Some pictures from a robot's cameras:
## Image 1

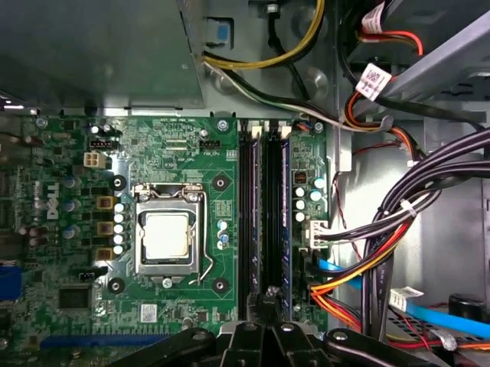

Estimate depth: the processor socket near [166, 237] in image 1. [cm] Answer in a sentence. The range from the camera to the processor socket near [166, 237] in image 1 is 21.5 cm.
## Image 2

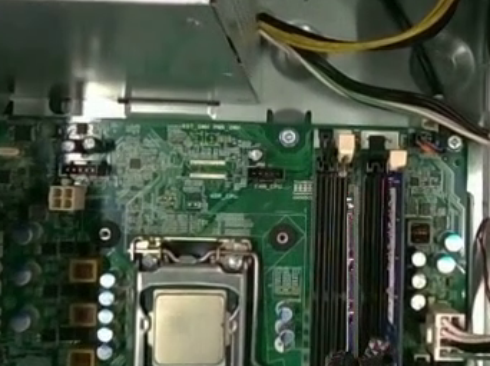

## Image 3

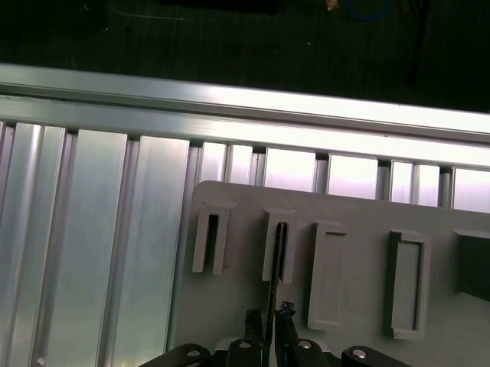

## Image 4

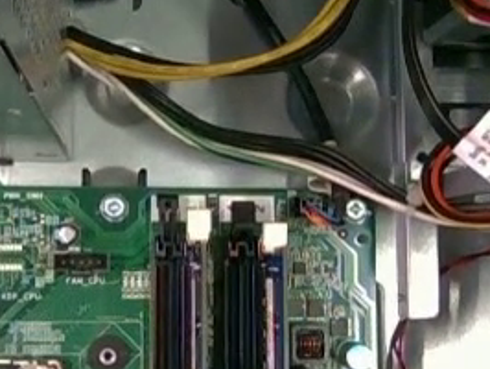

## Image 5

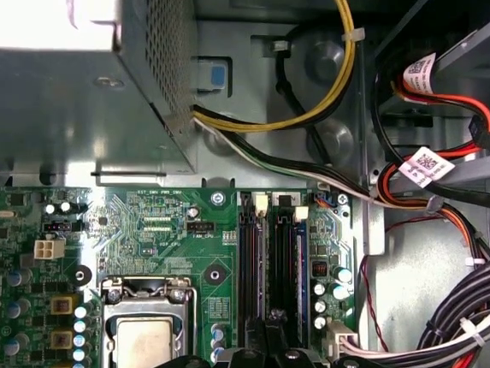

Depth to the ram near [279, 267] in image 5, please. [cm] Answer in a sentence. Measured from the camera, the ram near [279, 267] in image 5 is 18.3 cm away.
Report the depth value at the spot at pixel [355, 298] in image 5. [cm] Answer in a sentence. The spot at pixel [355, 298] in image 5 sits 20.1 cm from the camera.
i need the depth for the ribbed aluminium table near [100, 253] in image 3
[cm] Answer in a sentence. The camera sees the ribbed aluminium table near [100, 253] in image 3 at a depth of 18.3 cm.
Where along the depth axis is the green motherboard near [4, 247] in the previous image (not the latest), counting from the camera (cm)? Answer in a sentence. The green motherboard near [4, 247] in the previous image (not the latest) sits 20.7 cm from the camera.
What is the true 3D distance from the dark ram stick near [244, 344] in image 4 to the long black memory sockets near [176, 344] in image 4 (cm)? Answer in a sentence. The distance separating the dark ram stick near [244, 344] in image 4 and the long black memory sockets near [176, 344] in image 4 is roughly 2.0 cm.
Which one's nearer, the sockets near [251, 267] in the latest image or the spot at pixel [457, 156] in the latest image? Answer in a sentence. Out of the sockets near [251, 267] in the latest image and the spot at pixel [457, 156] in the latest image, closest to the camera is the spot at pixel [457, 156] in the latest image.
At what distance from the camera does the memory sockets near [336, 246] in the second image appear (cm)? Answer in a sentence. The memory sockets near [336, 246] in the second image is at a depth of 23.8 cm.
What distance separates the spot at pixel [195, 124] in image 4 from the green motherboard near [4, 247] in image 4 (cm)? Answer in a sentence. The distance of the spot at pixel [195, 124] in image 4 from the green motherboard near [4, 247] in image 4 is about 6.6 cm.
